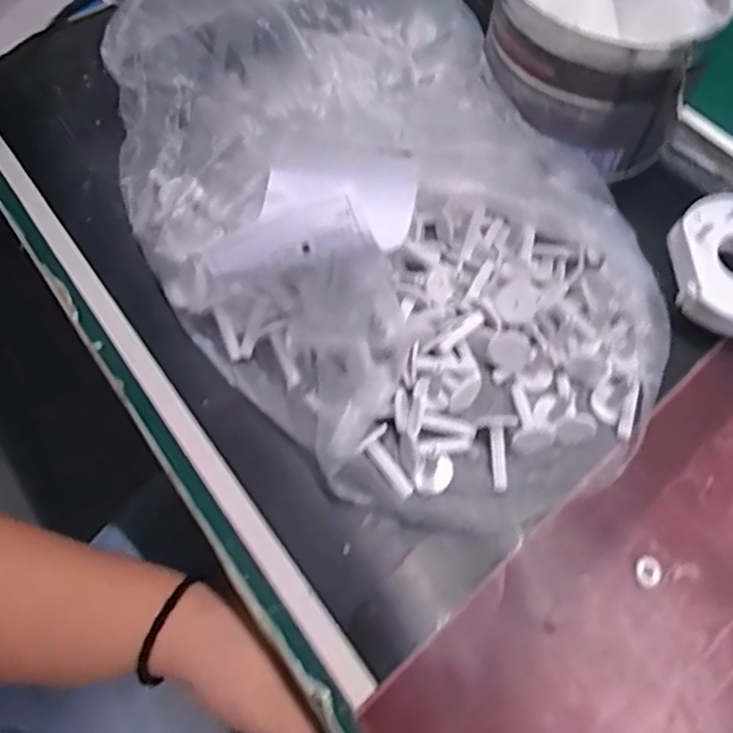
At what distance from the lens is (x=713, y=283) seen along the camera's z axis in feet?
1.003

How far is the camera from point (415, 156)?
291mm

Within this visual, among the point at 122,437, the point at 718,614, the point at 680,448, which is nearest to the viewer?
the point at 718,614

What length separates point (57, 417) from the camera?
187.4 cm

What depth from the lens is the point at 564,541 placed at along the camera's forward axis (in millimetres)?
288

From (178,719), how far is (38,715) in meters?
0.081

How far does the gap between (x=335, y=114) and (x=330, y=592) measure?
8.80 inches

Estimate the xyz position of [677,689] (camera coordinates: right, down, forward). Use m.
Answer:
(0.125, 0.127, 0.266)

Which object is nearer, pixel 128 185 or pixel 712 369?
pixel 712 369

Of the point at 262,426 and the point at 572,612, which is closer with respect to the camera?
the point at 572,612

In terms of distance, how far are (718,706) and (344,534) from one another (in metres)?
0.164

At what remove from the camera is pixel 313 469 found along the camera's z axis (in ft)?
1.008

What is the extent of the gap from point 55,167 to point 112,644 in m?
0.267

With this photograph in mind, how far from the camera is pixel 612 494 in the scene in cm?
29.6

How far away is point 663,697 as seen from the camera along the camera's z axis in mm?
265

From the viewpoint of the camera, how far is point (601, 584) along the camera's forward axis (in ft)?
0.921

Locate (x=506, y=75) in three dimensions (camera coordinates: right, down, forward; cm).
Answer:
(8.0, -16.6, 33.7)

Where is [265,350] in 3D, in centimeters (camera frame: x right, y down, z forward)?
(-5.0, -1.0, 32.3)

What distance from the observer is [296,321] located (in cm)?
31.2

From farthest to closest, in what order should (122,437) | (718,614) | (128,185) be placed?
(122,437)
(128,185)
(718,614)

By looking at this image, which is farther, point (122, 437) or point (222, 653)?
point (122, 437)

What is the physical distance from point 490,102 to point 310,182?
0.419 feet

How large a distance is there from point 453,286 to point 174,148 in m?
0.184
